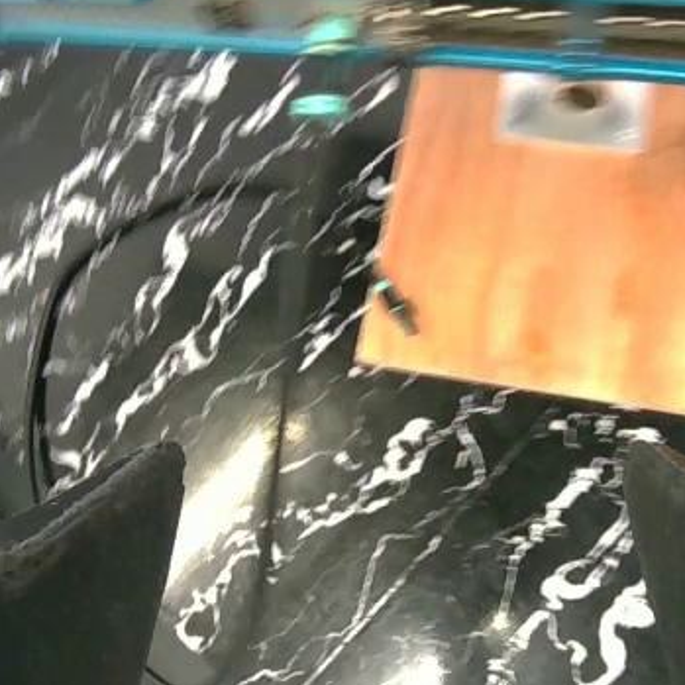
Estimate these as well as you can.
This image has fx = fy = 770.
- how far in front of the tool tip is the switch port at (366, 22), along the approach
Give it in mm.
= 150
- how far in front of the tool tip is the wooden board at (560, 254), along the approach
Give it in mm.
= 300
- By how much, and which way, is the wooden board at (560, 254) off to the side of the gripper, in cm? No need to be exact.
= 10 right
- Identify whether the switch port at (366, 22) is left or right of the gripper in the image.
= left
